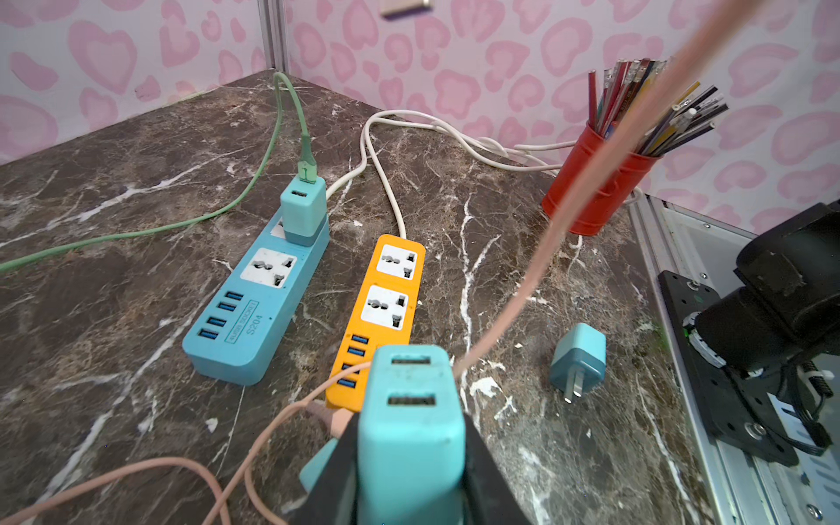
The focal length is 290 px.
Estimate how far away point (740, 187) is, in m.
0.488
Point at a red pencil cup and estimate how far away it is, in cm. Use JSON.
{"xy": [637, 165], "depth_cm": 34.5}
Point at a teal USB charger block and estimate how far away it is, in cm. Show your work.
Pixel: (412, 427)
Endpoints: (358, 435), (465, 435)
Span in pixels = 465 - 358 = 107 px
Physical span ≈ 2.5 cm
Distance from the camera = focal length × physical span / span in pixels = 290 × 2.5 / 107 = 6.8 cm
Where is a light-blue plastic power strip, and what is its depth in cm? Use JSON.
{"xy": [232, 341], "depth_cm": 20.1}
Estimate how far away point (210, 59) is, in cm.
49.9
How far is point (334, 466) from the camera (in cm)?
7.0
